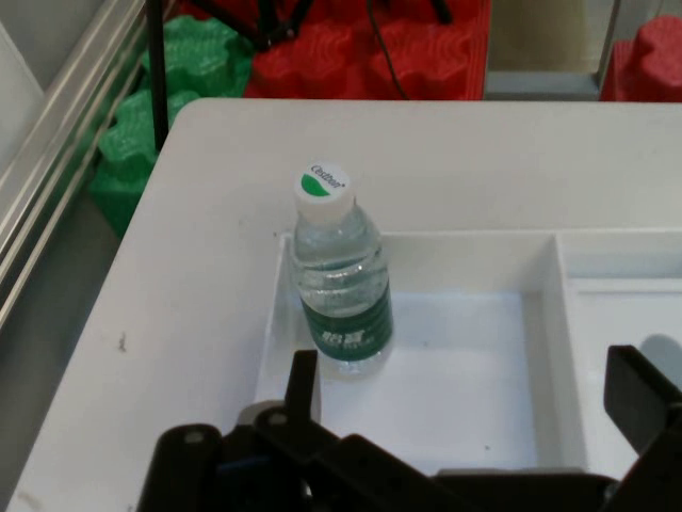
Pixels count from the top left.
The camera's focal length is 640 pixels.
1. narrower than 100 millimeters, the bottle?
yes
